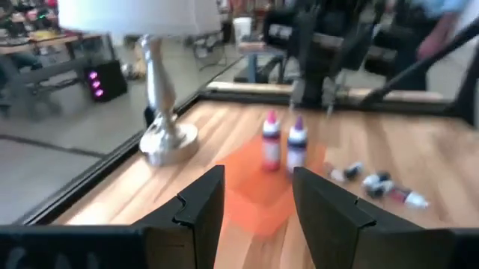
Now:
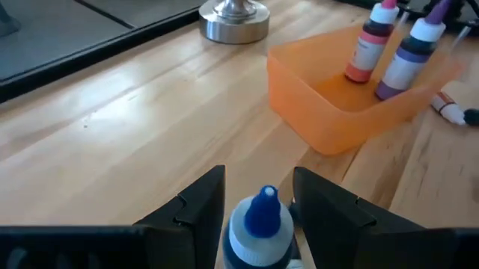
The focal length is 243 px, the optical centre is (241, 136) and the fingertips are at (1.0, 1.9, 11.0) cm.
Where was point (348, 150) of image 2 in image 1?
[280, 227]
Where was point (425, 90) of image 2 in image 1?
[315, 165]
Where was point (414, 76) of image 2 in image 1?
[304, 159]
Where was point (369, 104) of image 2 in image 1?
[285, 185]
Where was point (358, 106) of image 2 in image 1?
[277, 193]
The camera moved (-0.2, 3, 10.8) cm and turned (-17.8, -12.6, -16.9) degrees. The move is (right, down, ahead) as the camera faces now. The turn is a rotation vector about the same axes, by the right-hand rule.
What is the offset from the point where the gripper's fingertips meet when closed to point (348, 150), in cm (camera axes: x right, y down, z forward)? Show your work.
Match in image 1: (280, 227)
Lens distortion: small
Corrected for the turn = (280, 227) rotated by (17.8, 12.6, 16.9) degrees = (315, 166)
Shift in x = 315 - 348 = -33 px
Pixels from centre = 315 - 241 = 74 px
Depth = (focal length × move right - pixels from centre × move ahead) / shift = (243 × (-0.2) - 74 × 10.8) / (-33) = (-48.6 - 799.2) / (-33) = -847.8 / (-33) = 25.7 cm
Right of the camera = (x - centre x) × depth / focal length = (348 - 241) × 25.7 / 243 = 11.3 cm
Down from the camera = (y - centre y) × depth / focal length = (150 - 136) × 25.7 / 243 = 1.5 cm
Offset = (right, down, depth) - fingertips = (11.3, 1.5, 25.7) - (1.0, 1.9, 11.0) = (10.3, -0.4, 14.7) cm
Between the fingers? no
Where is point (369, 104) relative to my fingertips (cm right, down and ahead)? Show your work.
Match in image 1: (285, 185)
Lens distortion: small
Corrected for the turn = (285, 185) rotated by (17.8, 12.6, 16.9) degrees = (335, 129)
Shift in x = 335 - 369 = -34 px
Pixels from centre = 335 - 241 = 94 px
Depth = (focal length × move right - pixels from centre × move ahead) / shift = (243 × (-0.2) - 94 × 10.8) / (-34) = (-48.6 - 1015.2) / (-34) = -1063.8 / (-34) = 31.3 cm
Right of the camera ≈ 16.7 cm
Down from the camera ≈ -4.2 cm
Offset = (right, down, depth) - fingertips = (16.7, -4.2, 31.3) - (1.0, 1.9, 11.0) = (15.7, -6.1, 20.3) cm
Between the fingers? no
